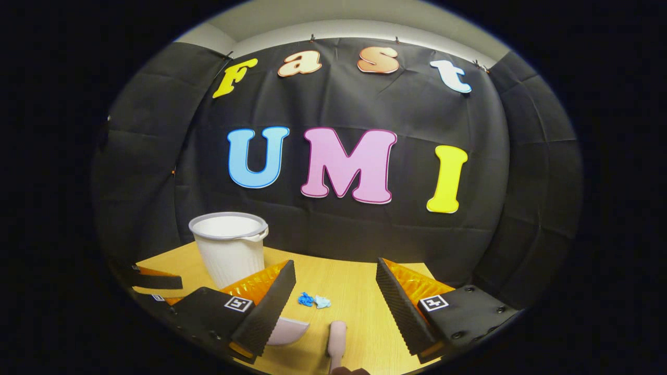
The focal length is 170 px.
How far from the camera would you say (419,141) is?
51.8 cm

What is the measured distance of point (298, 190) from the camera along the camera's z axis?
59.0 centimetres

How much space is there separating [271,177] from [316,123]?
0.923 ft

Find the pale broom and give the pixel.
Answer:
(336, 338)

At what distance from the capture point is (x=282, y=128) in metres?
0.571

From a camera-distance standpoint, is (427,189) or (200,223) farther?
(427,189)

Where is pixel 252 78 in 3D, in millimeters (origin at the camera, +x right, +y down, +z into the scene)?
(-401, -630, 558)

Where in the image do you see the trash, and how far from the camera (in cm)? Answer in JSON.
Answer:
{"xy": [305, 299], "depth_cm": 34.9}

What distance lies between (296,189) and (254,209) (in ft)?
0.713

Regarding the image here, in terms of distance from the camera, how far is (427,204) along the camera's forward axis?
539 mm

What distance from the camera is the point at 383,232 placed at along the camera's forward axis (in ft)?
1.877

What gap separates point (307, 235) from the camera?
0.612 metres

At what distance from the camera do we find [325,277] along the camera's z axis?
0.489 m

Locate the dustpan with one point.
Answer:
[289,329]

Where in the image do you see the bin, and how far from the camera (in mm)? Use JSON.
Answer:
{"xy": [229, 248], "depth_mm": 279}

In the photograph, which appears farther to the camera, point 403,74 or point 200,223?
point 403,74

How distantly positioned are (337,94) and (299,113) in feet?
0.559

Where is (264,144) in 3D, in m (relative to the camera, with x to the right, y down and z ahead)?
(-0.272, -0.212, 0.586)

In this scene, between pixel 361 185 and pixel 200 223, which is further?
pixel 361 185

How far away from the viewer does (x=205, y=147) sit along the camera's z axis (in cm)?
62.3

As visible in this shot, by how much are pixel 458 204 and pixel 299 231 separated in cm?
64.4
